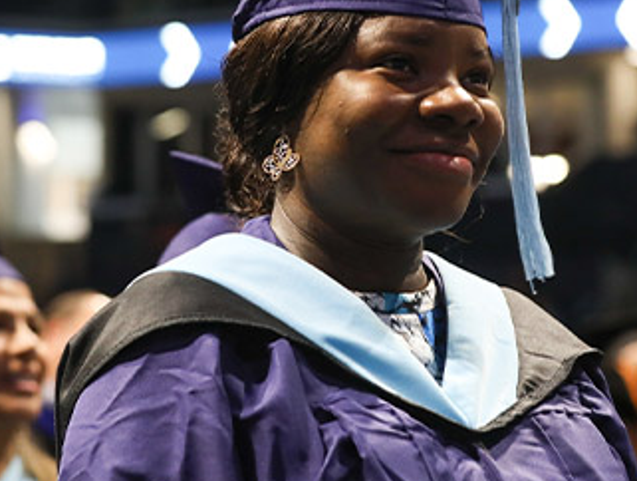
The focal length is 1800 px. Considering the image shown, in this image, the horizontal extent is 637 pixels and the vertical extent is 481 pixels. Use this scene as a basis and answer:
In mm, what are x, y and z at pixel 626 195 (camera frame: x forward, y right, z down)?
(17460, 2968, -430)

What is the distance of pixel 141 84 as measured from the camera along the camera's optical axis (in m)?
19.0

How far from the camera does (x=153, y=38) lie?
1888 centimetres

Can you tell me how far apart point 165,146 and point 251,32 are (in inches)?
671

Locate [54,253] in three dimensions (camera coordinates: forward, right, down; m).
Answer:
(18.97, -2.79, 0.14)

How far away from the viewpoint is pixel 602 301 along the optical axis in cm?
1568

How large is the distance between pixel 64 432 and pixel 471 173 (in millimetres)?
500

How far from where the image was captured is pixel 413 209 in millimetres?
1827

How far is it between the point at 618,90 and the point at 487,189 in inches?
677

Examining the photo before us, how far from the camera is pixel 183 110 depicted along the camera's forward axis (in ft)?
62.9

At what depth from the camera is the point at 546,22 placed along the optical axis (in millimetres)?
16987

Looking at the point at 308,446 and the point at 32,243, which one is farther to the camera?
the point at 32,243

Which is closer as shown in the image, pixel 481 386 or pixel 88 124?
pixel 481 386

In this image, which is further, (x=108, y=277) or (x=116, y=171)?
(x=116, y=171)

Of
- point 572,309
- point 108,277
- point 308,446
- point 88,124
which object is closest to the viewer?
point 308,446

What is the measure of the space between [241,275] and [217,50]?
15570mm

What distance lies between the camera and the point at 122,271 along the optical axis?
15.6 metres

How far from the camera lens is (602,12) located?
56.1 feet

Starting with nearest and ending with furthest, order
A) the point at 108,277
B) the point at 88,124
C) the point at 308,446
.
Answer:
the point at 308,446 → the point at 108,277 → the point at 88,124

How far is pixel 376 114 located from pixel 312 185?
109mm

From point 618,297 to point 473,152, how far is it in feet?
46.0

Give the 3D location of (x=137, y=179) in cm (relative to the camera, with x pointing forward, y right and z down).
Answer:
(1971, -198, -66)

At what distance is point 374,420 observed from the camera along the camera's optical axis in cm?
174
